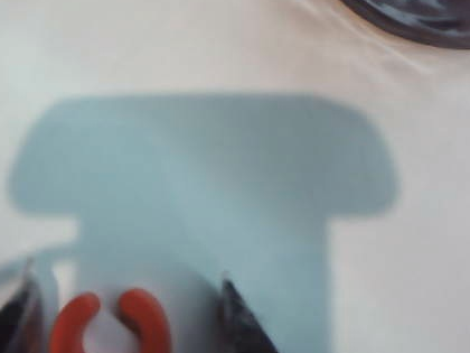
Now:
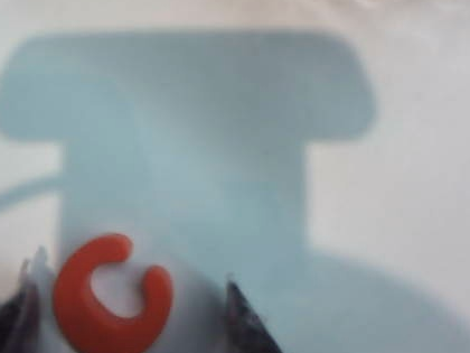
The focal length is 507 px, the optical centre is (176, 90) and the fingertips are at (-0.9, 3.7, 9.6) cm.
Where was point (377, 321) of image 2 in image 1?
out of view
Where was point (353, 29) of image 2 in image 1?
[406, 94]
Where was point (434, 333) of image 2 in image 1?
out of view
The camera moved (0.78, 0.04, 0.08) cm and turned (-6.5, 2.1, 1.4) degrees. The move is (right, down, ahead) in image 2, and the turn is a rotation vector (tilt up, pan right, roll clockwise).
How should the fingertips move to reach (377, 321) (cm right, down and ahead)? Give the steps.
Same point in image 1: out of view, so can't triangulate
Estimated depth ~ 10.5 cm
Right of the camera = (x - centre x) * depth / focal length = (377 - 176) * 10.5 / 507 = 4.2 cm
Down from the camera = (y - centre y) * depth / focal length = (321 - 90) * 10.5 / 507 = 4.8 cm
From the fingertips = (right, down, depth) - fingertips = (4.2, 4.8, 10.5) - (-0.9, 3.7, 9.6) = (5.1, 1.1, 0.9) cm
Between the fingers? no
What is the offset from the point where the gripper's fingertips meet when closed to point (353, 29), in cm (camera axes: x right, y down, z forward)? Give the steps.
Same point in image 1: (406, 94)
Lens distortion: small
With the camera's turn undone = (406, 94) rotated by (6.5, -2.1, -1.4) degrees = (385, 31)
Parallax in x = 385 - 353 = 32 px
Pixels from centre = 385 - 176 = 209 px
Depth = (focal length * move right - pixels from centre * move ahead) / parallax = (507 * 0.78 - 209 * 0.08) / 32 = (395.46 - 16.72) / 32 = 378.74 / 32 = 11.8 cm
Right of the camera = (x - centre x) * depth / focal length = (353 - 176) * 11.8 / 507 = 4.1 cm
Down from the camera = (y - centre y) * depth / focal length = (29 - 90) * 11.8 / 507 = -1.4 cm
From the fingertips = (right, down, depth) - fingertips = (4.1, -1.4, 11.8) - (-0.9, 3.7, 9.6) = (5.0, -5.1, 2.2) cm
Between the fingers? no
